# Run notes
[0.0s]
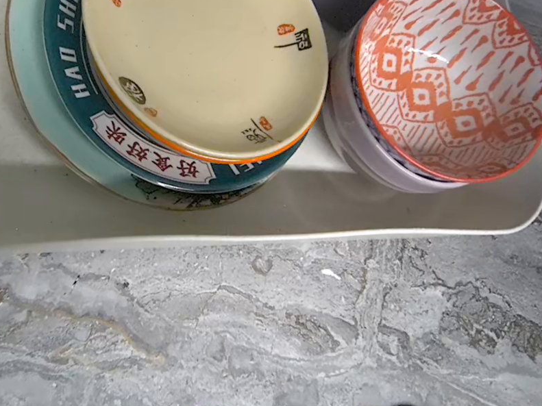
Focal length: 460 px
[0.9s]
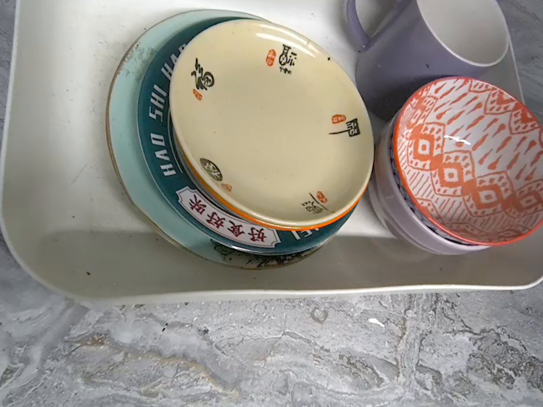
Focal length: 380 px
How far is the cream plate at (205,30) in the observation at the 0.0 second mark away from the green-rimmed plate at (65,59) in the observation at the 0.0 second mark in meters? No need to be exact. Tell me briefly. Around 0.09 meters.
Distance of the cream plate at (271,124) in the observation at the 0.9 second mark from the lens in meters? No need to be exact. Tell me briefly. Around 0.29 meters.
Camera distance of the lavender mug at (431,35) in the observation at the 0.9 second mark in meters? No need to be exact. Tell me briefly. Looks like 0.30 meters.
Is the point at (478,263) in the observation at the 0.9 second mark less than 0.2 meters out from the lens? no
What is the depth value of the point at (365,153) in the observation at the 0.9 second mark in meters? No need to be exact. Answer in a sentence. The point at (365,153) in the observation at the 0.9 second mark sits about 0.30 meters away.
